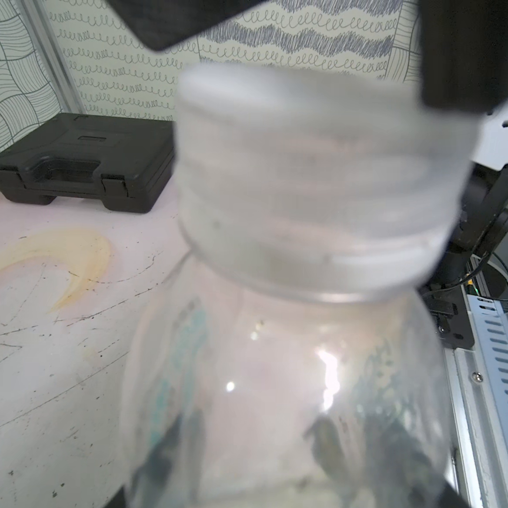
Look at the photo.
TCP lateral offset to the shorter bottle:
right: 0.014 metres
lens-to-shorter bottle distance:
0.066 metres
